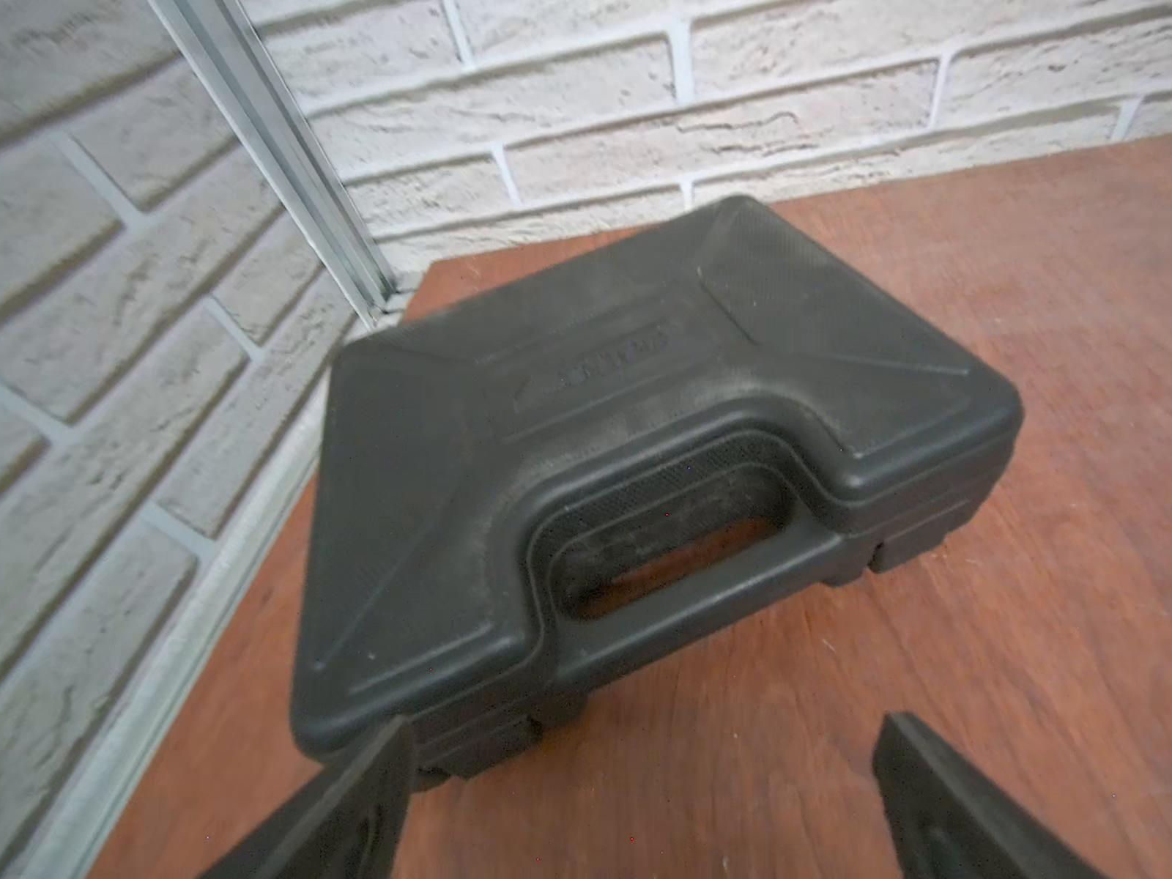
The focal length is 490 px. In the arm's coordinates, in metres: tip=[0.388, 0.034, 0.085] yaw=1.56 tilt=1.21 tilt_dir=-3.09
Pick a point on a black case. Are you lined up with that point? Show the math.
Black case: at (642, 427)
Where the gripper would land if lowered vertically: (694, 803)
Offset right in the picture ≈ -0.006 m
Offset up in the picture ≈ 0.095 m
Picture right, in the arm's axes = (cos(yaw), sin(yaw)) = (cos(1.56), sin(1.56)) = (0.011, 1.000)
Picture up, in the arm's axes = (-sin(yaw), cos(yaw)) = (-1.000, 0.011)
Move = offset right × picture right + offset up × picture up = -0.006 × (0.011, 1.000) + 0.095 × (-1.000, 0.011) = (-0.095, -0.005) m
Goal = tip + move = (0.388, 0.034) + (-0.095, -0.005) = (0.293, 0.029) m
Length of the move = √((-0.095)² + (-0.005)²) = 0.095 m
Lined up (within 0.02 m)? 0.095 ≥ 0.02, so no
